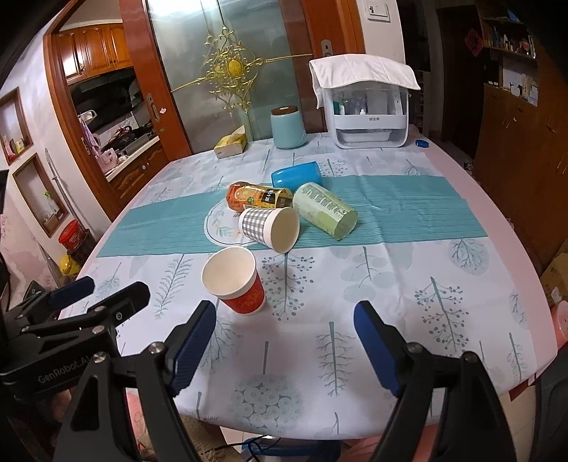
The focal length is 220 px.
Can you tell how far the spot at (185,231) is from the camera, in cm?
About 45.2 cm.
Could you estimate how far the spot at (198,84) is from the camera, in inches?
It's 25.8 in away.
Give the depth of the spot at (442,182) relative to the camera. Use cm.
I'd estimate 42.1 cm.
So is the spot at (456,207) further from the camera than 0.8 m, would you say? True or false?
False.
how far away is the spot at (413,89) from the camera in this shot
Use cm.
Its depth is about 40.1 cm.
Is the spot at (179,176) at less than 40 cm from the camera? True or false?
False.
